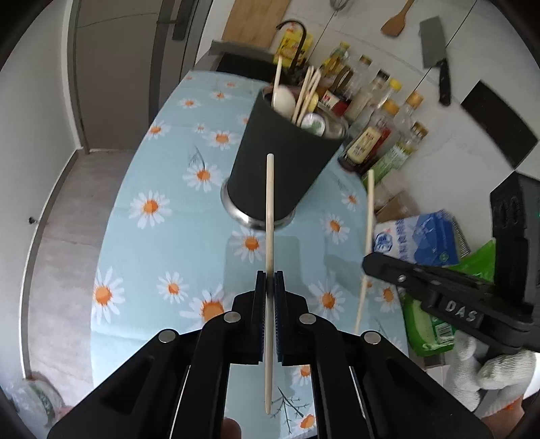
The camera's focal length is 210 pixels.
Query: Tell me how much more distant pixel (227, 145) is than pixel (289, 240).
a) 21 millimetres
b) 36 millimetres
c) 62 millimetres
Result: c
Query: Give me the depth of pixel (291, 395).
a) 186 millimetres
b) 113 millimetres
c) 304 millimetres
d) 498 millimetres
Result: a
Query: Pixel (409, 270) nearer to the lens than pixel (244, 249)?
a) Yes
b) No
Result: a
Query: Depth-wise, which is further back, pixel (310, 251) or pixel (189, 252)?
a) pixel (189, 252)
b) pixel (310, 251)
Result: b
